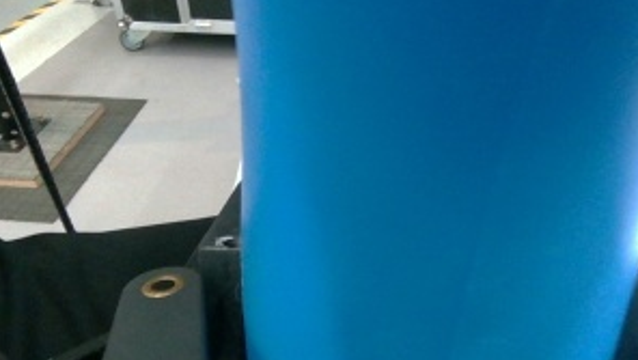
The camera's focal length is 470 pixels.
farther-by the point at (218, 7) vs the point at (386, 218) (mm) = 1971
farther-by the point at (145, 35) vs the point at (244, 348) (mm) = 2077
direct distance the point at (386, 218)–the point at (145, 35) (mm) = 2347
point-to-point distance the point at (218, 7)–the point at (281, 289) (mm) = 2140
